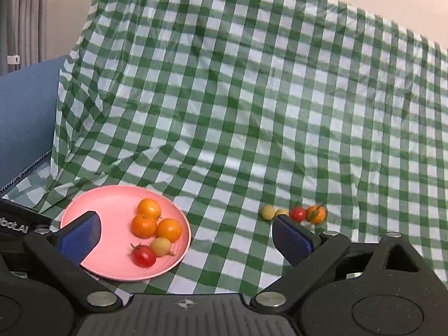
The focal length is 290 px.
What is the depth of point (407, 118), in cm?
60.4
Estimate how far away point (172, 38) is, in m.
0.71
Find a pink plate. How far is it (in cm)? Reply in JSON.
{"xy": [110, 261], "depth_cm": 37.4}
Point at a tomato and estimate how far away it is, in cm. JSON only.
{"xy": [142, 254], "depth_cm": 37.3}
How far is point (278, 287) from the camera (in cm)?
6.2
